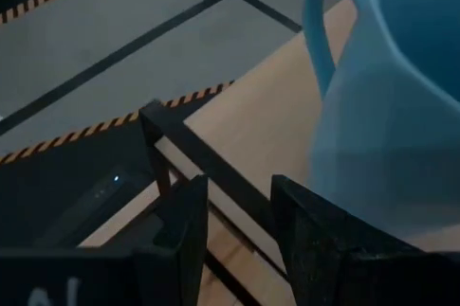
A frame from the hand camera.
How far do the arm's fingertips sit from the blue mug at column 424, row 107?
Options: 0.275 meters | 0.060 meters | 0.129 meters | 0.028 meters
0.060 meters
